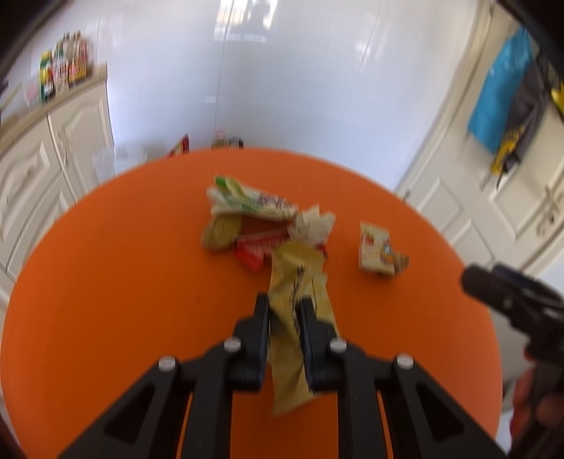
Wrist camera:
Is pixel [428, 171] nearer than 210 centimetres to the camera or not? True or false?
True

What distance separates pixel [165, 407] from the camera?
4.5 centimetres

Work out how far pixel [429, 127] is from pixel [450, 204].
42.3 centimetres

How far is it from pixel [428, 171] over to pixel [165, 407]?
124.2 centimetres

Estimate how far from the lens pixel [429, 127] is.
85.3 centimetres

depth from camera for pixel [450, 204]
80.4 centimetres

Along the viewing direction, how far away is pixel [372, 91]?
71.2 centimetres

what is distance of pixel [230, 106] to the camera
71.0 centimetres

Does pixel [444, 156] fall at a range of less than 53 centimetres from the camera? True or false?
False

